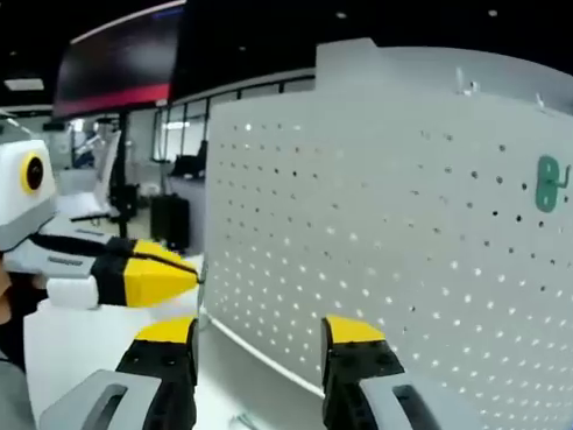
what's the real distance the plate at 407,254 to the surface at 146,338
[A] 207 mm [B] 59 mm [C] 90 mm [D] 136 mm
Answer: A
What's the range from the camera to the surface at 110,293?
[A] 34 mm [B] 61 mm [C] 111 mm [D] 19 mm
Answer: C
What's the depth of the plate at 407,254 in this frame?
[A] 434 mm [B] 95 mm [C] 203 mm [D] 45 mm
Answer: C
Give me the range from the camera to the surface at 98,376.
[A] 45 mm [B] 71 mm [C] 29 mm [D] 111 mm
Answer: A
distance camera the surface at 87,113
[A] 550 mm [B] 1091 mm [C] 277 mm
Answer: A
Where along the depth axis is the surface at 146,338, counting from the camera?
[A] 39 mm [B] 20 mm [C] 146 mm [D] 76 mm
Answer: D
